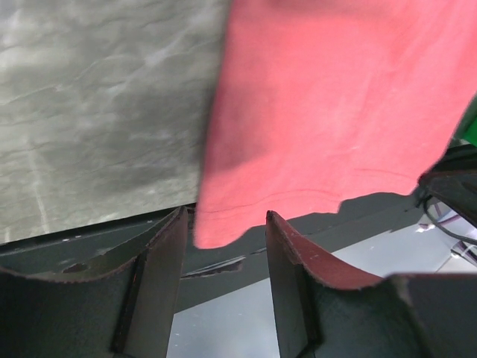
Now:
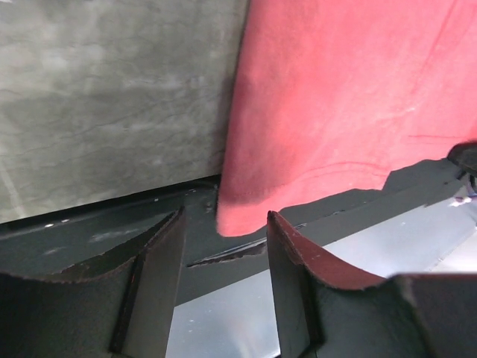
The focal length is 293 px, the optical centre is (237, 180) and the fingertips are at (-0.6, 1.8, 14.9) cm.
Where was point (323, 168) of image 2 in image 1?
[283, 193]
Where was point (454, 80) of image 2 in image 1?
[388, 126]
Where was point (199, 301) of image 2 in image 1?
[183, 315]
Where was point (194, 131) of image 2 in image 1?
[180, 169]
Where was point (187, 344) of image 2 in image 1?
[174, 356]
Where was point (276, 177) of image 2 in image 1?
[244, 199]
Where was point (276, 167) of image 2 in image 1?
[243, 190]
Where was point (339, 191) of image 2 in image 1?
[301, 214]
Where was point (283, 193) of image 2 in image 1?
[251, 212]
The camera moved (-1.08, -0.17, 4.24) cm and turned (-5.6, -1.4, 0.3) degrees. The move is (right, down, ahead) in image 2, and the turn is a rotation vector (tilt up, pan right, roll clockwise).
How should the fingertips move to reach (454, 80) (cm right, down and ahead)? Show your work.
In image 1: (388, 126)
Lens distortion: small
With the camera's turn undone = (388, 126) rotated by (5.6, 1.4, -0.3) degrees = (401, 94)
Shift in x = 401 - 454 = -53 px
Pixels from centre = 401 - 237 = 164 px
Depth = (focal length * move right - pixels from centre * move ahead) / shift = (293 * (-1.08) - 164 * 4.24) / (-53) = (-316.44 - 695.36) / (-53) = -1011.8 / (-53) = 19.1 cm
Right of the camera: about 14.4 cm
Down from the camera: about -6.6 cm
From the fingertips = (right, down, depth) - fingertips = (14.4, -6.6, 19.1) - (-0.6, 1.8, 14.9) = (15.0, -8.4, 4.2) cm
Between the fingers? no
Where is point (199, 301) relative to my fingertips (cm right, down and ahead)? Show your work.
In image 1: (183, 315)
Lens distortion: small
With the camera's turn undone = (183, 315) rotated by (5.6, 1.4, -0.3) degrees = (193, 281)
Shift in y = 281 - 301 = -20 px
Pixels from centre = 281 - 180 = 101 px
Depth = (focal length * move down - pixels from centre * move ahead) / shift = (293 * (-0.17) - 101 * 4.24) / (-20) = (-49.81 - 428.24) / (-20) = -478.05 / (-20) = 23.9 cm
Right of the camera = (x - centre x) * depth / focal length = (199 - 237) * 23.9 / 293 = -3.1 cm
Down from the camera = (y - centre y) * depth / focal length = (301 - 180) * 23.9 / 293 = 9.9 cm
From the fingertips = (right, down, depth) - fingertips = (-3.1, 9.9, 23.9) - (-0.6, 1.8, 14.9) = (-2.5, 8.1, 9.0) cm
Between the fingers? no
